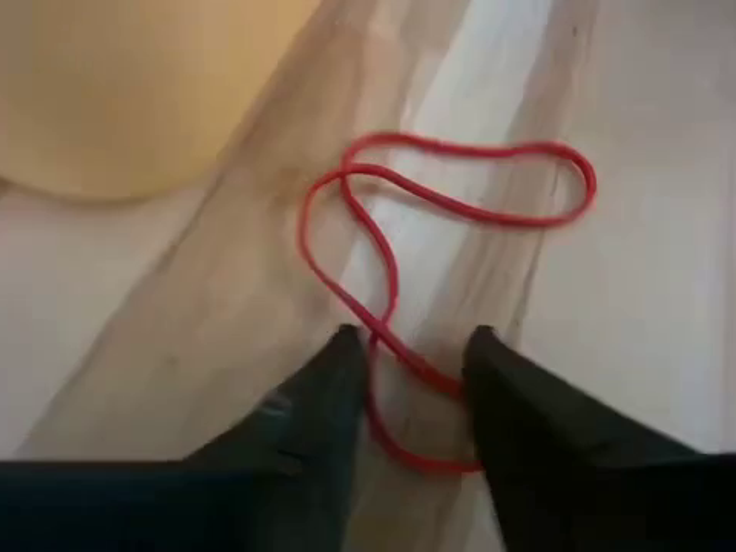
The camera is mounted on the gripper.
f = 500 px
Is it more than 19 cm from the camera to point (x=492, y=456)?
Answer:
nope
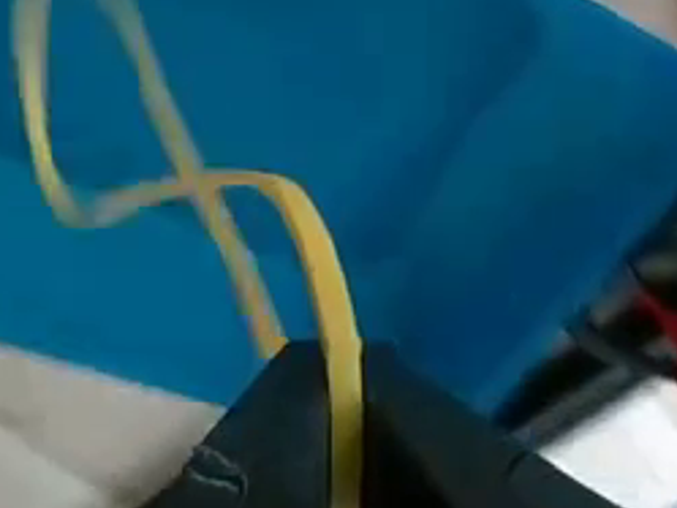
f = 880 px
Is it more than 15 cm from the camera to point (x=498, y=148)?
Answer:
yep
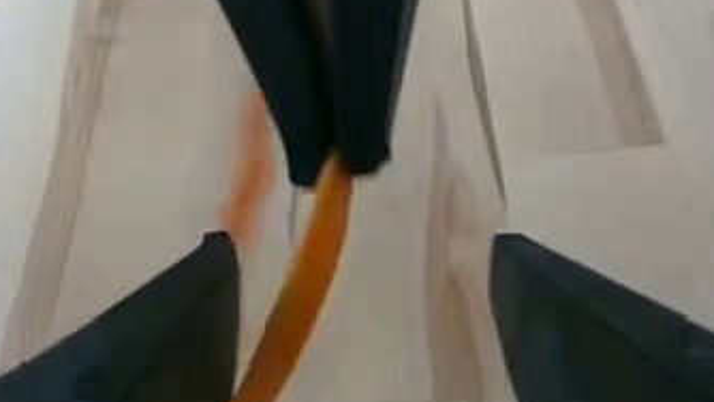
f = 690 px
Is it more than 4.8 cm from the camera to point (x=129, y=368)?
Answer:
yep
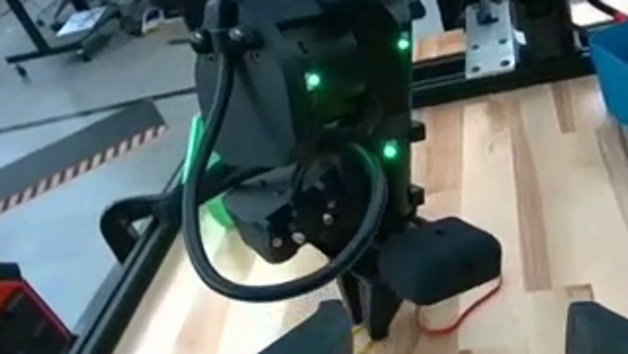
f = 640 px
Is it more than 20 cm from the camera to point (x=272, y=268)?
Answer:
yep
